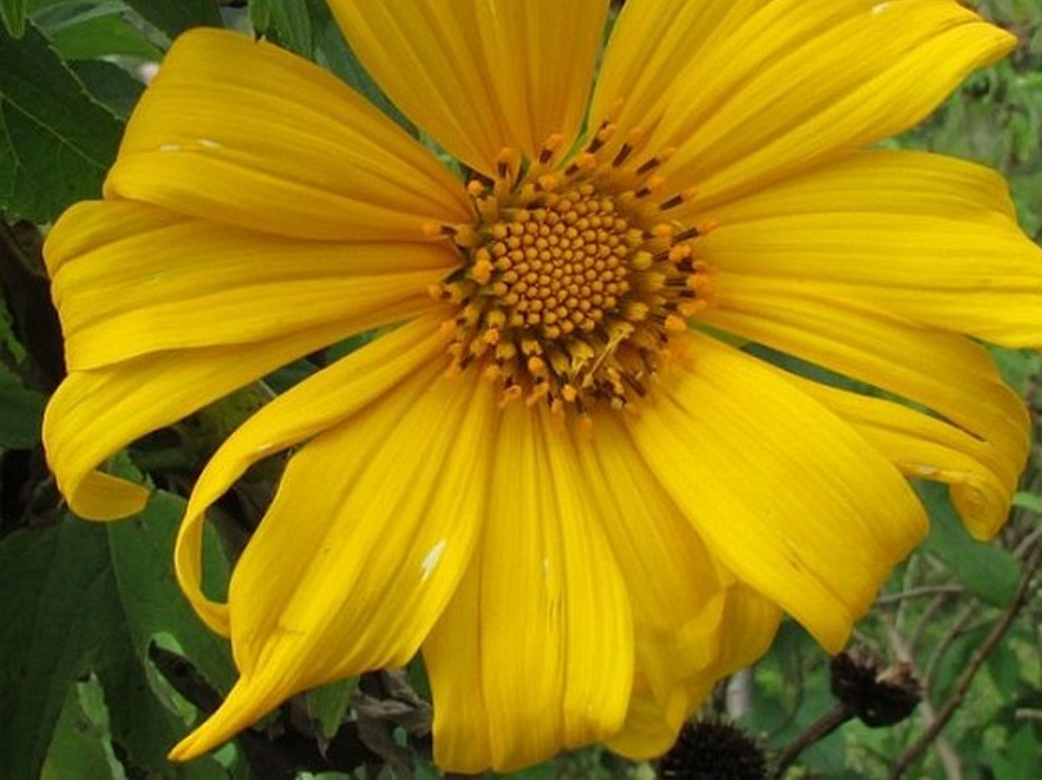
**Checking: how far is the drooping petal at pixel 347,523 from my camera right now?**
0.267 m.

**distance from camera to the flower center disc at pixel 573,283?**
0.307 m.

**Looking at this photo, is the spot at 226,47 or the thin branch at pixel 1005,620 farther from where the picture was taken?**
The thin branch at pixel 1005,620.

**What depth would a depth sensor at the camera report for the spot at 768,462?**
0.289 m.

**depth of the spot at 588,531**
0.287 m.

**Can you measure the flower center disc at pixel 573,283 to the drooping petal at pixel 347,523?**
0.054 m.

